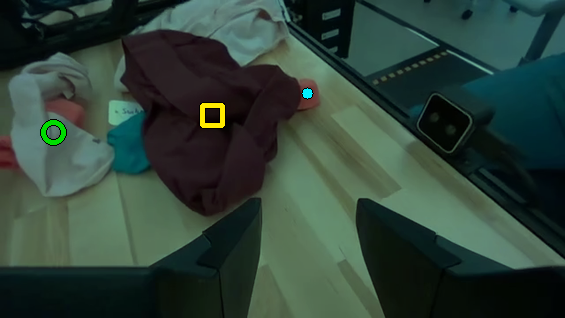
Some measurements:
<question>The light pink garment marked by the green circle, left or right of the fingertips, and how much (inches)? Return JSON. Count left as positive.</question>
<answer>{"left_in": 9.0}</answer>
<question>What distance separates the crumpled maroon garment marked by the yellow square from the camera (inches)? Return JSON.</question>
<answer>{"answer_in": 10.8}</answer>
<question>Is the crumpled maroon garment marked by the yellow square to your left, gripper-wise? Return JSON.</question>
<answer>{"answer": true}</answer>
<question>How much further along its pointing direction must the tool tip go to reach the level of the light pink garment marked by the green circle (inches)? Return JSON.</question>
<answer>{"answer_in": 6.4}</answer>
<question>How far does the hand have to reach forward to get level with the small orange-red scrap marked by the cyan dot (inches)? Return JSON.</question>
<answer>{"answer_in": 8.6}</answer>
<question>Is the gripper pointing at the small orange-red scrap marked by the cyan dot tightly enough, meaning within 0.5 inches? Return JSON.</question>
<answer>{"answer": false}</answer>
